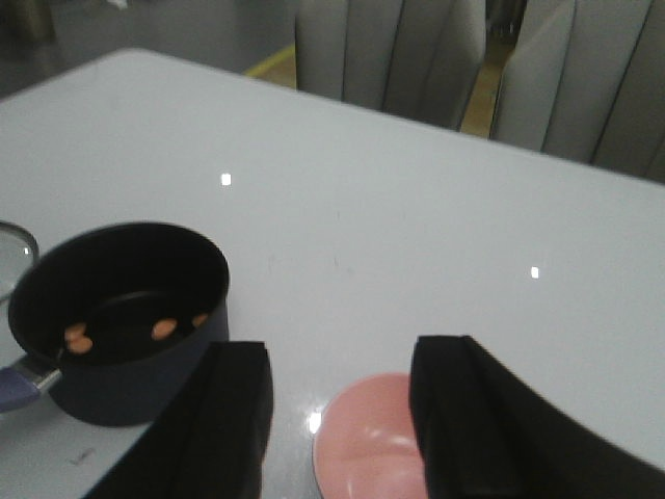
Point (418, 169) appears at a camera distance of 768 millimeters.
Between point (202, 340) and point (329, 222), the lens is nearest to point (202, 340).
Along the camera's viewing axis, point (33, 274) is 429 millimeters out.
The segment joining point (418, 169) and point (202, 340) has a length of 471 millimeters.
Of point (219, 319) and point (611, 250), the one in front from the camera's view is point (219, 319).
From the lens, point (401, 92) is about 1346 millimeters away.
